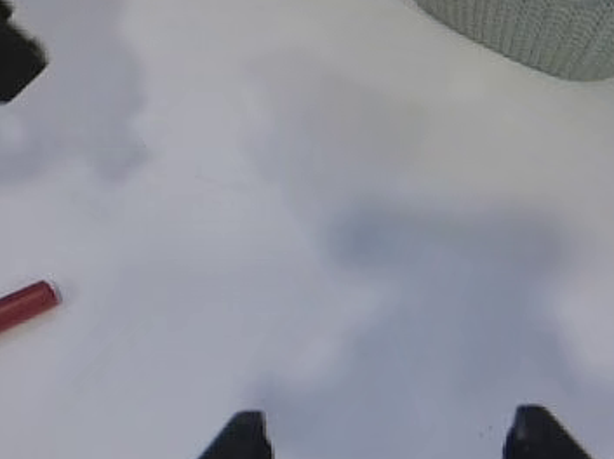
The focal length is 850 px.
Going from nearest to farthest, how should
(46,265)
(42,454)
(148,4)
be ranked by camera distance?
1. (42,454)
2. (46,265)
3. (148,4)

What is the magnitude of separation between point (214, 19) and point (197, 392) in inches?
7.34

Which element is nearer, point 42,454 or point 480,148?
point 42,454

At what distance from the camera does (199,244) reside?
0.390 m

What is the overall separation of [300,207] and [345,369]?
0.078 m

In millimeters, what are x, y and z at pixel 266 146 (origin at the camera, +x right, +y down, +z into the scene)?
(-19, -39, 406)

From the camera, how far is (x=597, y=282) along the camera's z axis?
370 mm

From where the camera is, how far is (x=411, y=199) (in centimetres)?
39.2

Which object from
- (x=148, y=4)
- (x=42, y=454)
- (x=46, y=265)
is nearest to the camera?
(x=42, y=454)

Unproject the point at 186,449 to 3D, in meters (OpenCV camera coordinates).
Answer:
(-0.049, 0.090, 0.356)

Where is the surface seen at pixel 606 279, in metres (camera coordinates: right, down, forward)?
(0.133, 0.022, 0.370)

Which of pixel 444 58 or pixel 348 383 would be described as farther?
pixel 444 58

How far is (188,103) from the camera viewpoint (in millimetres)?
418

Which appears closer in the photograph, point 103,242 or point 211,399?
point 211,399

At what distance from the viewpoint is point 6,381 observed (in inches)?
14.63

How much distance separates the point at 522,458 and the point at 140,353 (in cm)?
29.0

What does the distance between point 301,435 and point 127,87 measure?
0.187 m

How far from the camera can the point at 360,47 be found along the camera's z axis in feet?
1.392

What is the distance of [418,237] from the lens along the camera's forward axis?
38.4cm

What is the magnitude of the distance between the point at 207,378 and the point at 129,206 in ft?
0.293

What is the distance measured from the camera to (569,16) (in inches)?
13.73

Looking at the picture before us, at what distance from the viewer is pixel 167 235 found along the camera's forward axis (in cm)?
39.2

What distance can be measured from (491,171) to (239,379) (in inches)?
5.89
